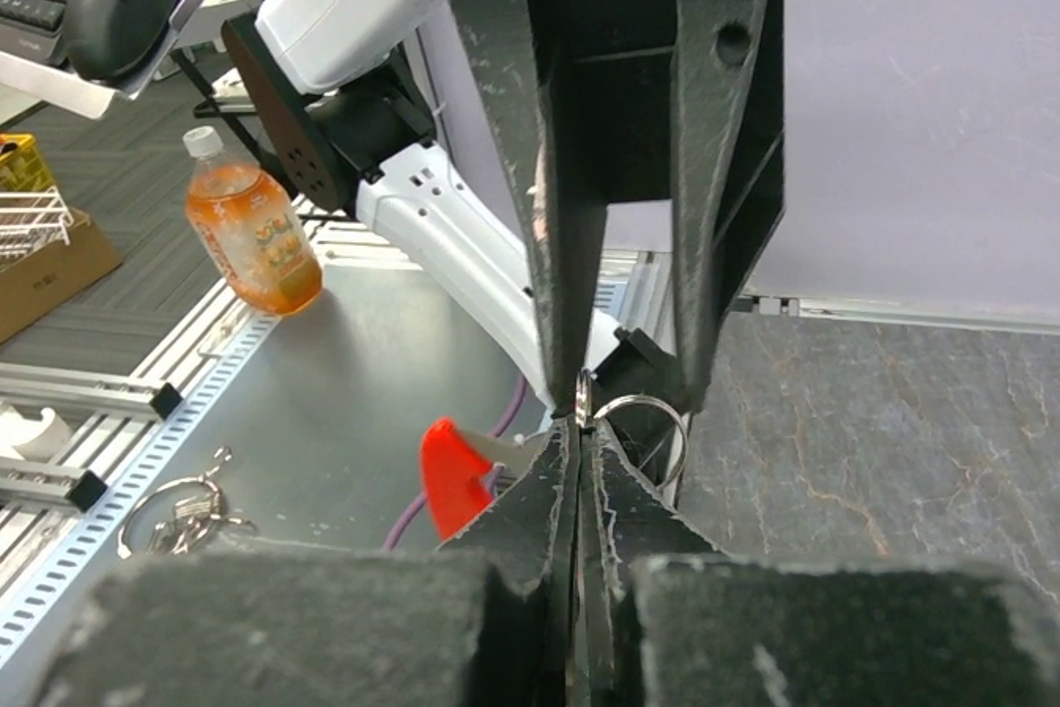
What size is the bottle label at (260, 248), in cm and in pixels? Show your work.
True size ≈ 13.4 cm
Endpoints: (231, 195), (294, 308)
Size in the image = √((294 - 231)² + (308 - 195)²) = 129 px
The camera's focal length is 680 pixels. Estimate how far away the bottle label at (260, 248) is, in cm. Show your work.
Depth = focal length · true size / size in the image = 680 · 13.4 / 129 = 70.6 cm
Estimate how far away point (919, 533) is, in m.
0.495
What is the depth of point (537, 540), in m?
0.081
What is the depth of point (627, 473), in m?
0.109
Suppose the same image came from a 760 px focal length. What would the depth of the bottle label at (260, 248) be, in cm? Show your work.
Depth = focal length · true size / size in the image = 760 · 13.4 / 129 = 78.9 cm
